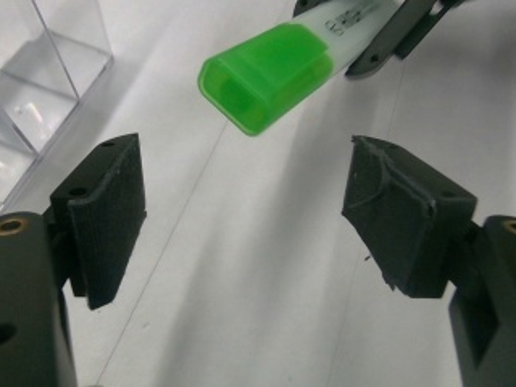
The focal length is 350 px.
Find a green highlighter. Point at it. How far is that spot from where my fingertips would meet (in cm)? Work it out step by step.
Where the fingertips would meet: pixel (238, 178), depth ≈ 10.8 cm
Green highlighter: pixel (262, 76), depth ≈ 10.0 cm
Ahead = object depth − fingertip depth = 10.0 − 10.8 = -0.8 cm
Right of the fingertips ≈ 0.7 cm
Down from the fingertips ≈ -2.9 cm
Straight-line distance = √(ahead² + right² + down²) = √((-0.8)² + 0.7² + (-2.9)²) = 3.1 cm
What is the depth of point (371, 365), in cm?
15.6
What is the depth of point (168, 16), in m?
0.24
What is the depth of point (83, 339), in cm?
15.4
